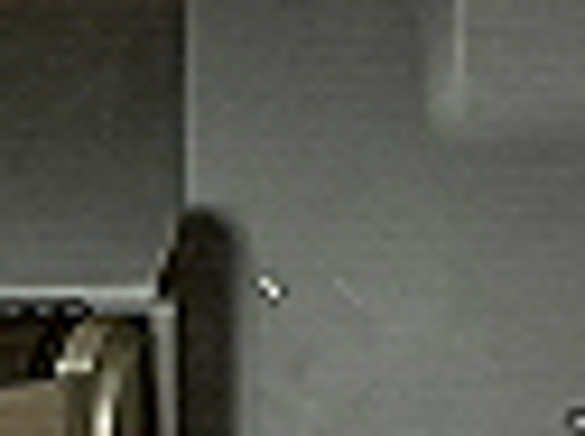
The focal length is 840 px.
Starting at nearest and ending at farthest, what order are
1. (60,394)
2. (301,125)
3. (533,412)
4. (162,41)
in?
(60,394), (533,412), (301,125), (162,41)

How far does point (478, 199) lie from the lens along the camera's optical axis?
15.91 inches

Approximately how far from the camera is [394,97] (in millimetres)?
419

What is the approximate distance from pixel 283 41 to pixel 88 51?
131mm

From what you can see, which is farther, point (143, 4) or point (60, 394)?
point (143, 4)

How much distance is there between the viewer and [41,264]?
1.549ft

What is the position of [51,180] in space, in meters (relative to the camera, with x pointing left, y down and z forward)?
(0.142, -0.022, 0.482)

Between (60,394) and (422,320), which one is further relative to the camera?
(422,320)

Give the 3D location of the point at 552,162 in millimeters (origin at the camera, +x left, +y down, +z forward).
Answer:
(-115, -24, 404)

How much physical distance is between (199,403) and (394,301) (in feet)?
0.335

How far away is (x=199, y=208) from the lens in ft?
1.379

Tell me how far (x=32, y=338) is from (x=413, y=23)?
235 millimetres

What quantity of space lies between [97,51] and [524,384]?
0.298m

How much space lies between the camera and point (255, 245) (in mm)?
411

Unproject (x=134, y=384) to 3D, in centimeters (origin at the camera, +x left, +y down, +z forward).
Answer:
(6.8, 7.3, 35.5)

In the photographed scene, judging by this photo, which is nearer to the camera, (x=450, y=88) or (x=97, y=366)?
(x=97, y=366)

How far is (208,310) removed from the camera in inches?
15.79

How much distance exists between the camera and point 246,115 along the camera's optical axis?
43.1 cm

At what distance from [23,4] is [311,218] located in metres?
0.247

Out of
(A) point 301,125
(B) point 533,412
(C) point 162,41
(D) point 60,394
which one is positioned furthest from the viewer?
(C) point 162,41

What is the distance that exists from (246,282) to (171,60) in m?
0.148

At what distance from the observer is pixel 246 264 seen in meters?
0.409

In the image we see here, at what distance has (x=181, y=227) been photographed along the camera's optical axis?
41.9 cm
